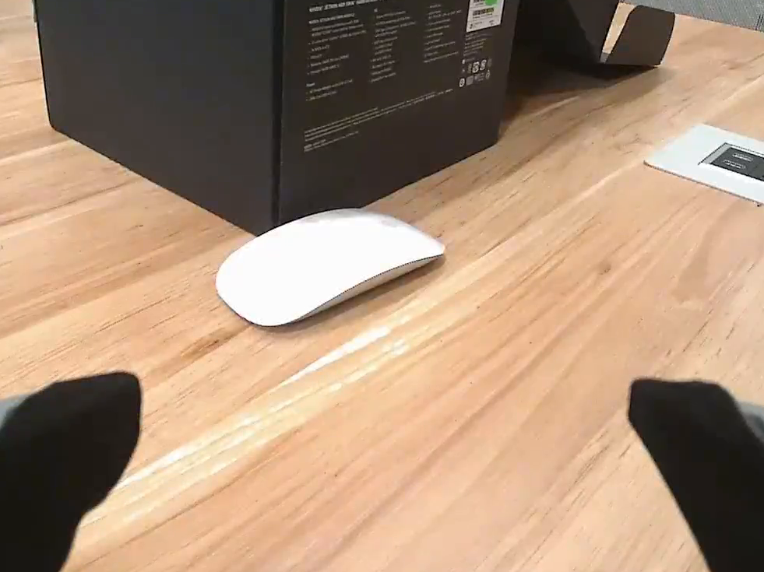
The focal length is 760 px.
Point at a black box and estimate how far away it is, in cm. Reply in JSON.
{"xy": [285, 53], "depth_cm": 33.3}
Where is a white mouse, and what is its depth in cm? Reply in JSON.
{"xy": [292, 273], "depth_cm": 32.6}
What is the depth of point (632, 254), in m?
0.39
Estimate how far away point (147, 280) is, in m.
0.34
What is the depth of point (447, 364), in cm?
30.1
